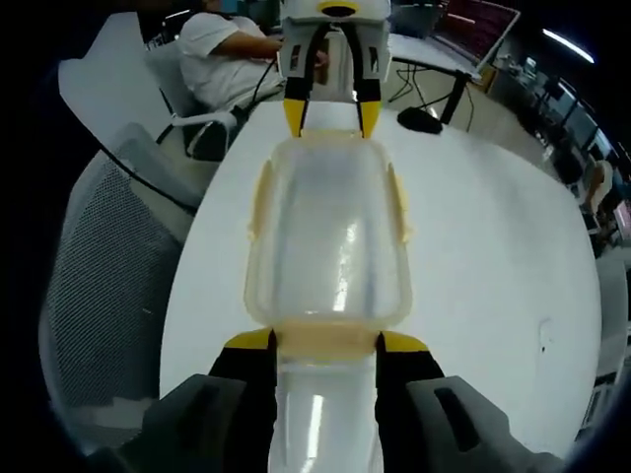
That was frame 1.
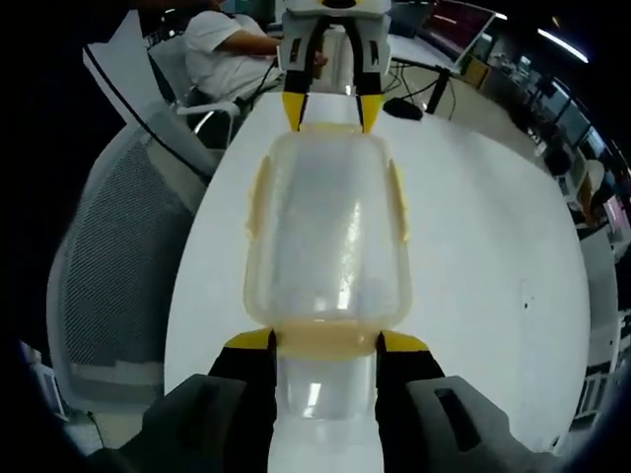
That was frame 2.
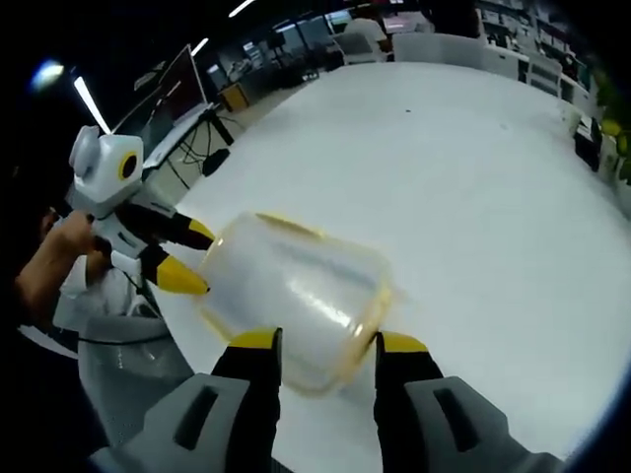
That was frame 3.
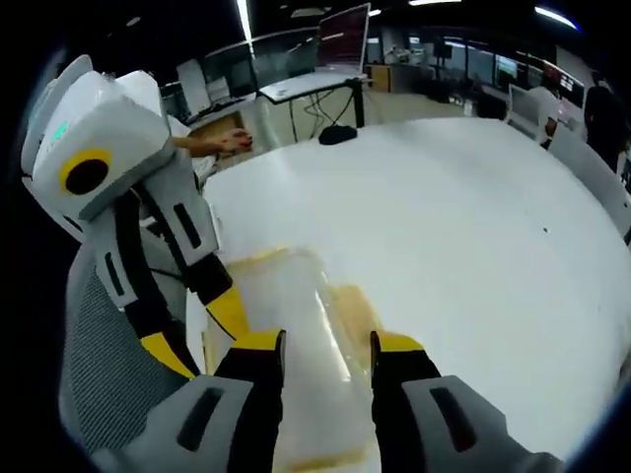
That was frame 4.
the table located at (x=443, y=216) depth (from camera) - 27.0 cm
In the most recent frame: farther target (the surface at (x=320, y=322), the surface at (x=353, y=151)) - the surface at (x=353, y=151)
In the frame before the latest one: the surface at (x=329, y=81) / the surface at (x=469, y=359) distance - 92.9 cm
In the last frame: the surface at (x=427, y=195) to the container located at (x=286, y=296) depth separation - 7.2 cm
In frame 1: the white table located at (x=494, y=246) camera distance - 24.5 cm
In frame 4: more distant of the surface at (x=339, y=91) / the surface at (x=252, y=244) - the surface at (x=339, y=91)
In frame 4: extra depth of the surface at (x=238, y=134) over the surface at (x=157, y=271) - 60.3 cm
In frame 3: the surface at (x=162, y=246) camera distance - 40.0 cm
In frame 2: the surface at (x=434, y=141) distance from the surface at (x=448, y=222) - 21.9 cm
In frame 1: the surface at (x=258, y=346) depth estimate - 8.5 cm
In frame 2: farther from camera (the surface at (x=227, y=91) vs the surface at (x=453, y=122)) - the surface at (x=227, y=91)
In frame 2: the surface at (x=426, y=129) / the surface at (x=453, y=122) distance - 14.8 cm
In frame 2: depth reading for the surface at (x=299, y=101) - 16.3 cm
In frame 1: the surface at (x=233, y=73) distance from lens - 50.9 cm
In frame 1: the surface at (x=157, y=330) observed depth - 20.9 cm
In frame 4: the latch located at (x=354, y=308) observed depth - 20.9 cm
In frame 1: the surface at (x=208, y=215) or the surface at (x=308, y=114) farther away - the surface at (x=308, y=114)
